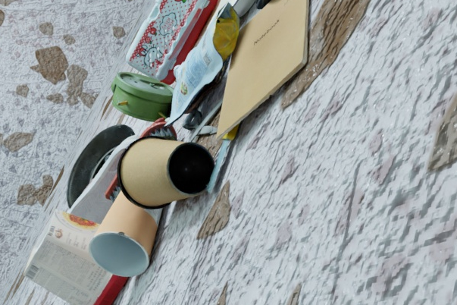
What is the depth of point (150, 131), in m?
1.021
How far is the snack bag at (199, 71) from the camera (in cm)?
96.1
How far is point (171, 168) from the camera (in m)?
0.793
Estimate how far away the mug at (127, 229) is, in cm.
90.5
